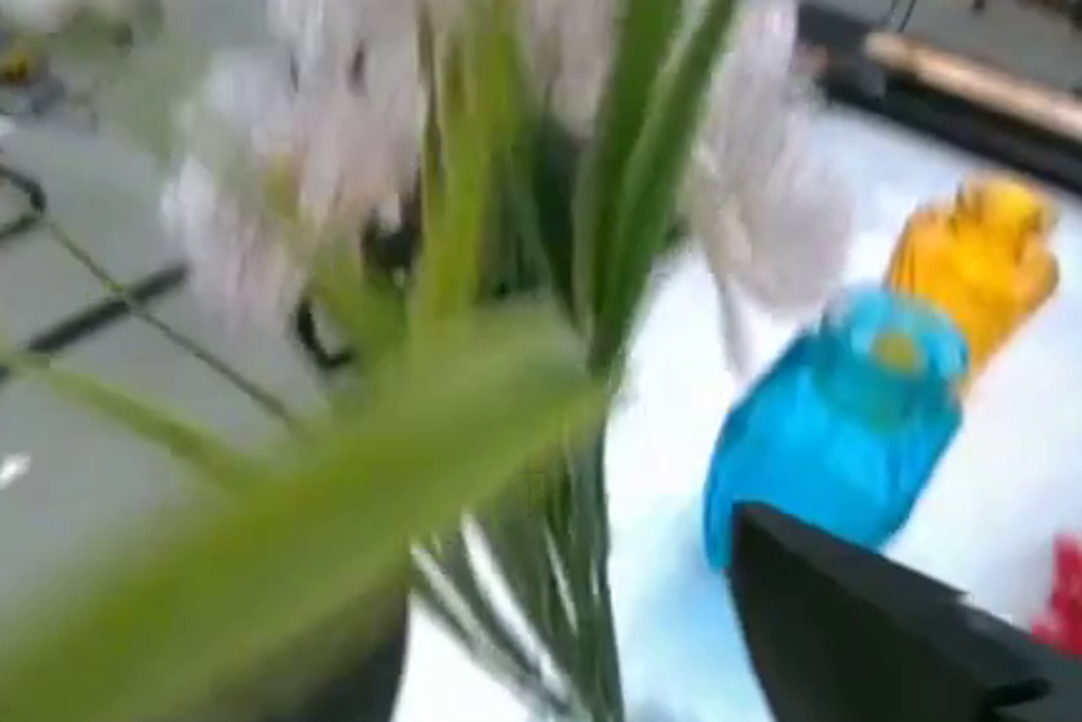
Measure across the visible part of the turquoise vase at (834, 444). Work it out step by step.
Actual size ~ 6.5 cm
Edge pixels: (747, 394), (919, 492)
Size in the image = sqrt((919 - 747)**2 + (492 - 394)**2) = 198 px
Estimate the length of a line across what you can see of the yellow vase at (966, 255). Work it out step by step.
Actual size ~ 7.4 cm
Edge pixels: (917, 211), (1030, 313)
Size in the image = sqrt((1030 - 917)**2 + (313 - 211)**2) = 152 px
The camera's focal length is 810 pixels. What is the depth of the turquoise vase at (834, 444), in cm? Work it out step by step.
Depth = focal length * actual size / size in the image = 810 * 6.5 / 198 = 26.6 cm
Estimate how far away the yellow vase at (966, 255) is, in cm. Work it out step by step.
Depth = focal length * actual size / size in the image = 810 * 7.4 / 152 = 39.4 cm
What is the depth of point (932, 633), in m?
0.069
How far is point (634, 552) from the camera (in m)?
0.356
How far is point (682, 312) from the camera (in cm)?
47.1
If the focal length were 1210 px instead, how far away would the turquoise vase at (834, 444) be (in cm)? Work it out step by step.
Depth = focal length * actual size / size in the image = 1210 * 6.5 / 198 = 39.7 cm
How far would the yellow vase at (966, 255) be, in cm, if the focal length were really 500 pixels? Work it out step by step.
Depth = focal length * actual size / size in the image = 500 * 7.4 / 152 = 24.3 cm
